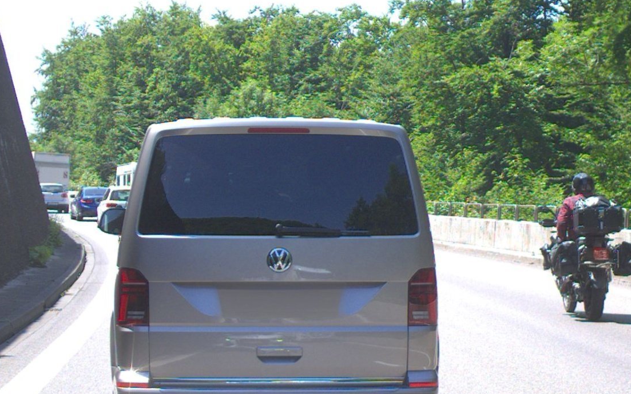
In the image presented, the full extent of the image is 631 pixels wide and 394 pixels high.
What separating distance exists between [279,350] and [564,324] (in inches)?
525

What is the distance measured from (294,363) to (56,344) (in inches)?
370

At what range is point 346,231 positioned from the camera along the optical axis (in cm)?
1032

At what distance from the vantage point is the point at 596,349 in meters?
19.6

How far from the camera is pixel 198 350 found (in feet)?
33.7

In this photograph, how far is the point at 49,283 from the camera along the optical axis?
1117 inches

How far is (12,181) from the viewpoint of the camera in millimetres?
30142

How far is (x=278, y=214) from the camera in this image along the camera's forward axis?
10.4 metres

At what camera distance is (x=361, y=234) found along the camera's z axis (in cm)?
1026

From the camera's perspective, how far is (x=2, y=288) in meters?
24.7

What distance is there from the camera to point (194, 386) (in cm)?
1023

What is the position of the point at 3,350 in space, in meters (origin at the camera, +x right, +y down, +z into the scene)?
(-2.92, 1.43, 18.30)

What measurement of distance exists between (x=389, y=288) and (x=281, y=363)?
69 cm

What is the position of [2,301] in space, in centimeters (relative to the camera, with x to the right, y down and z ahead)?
(-387, 128, 2420)

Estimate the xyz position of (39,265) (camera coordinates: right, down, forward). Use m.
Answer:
(-4.39, 1.08, 31.11)
